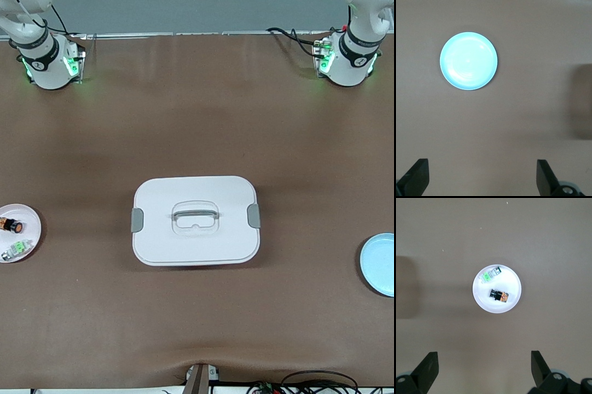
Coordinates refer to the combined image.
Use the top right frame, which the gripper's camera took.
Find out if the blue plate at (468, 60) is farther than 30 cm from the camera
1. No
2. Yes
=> 2
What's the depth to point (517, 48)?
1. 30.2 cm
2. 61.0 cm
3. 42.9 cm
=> 2
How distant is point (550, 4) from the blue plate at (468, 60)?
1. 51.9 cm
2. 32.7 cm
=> 2
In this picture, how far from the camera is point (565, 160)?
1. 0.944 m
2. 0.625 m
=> 2
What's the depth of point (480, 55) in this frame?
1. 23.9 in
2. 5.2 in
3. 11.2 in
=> 1
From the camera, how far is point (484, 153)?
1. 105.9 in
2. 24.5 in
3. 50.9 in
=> 2
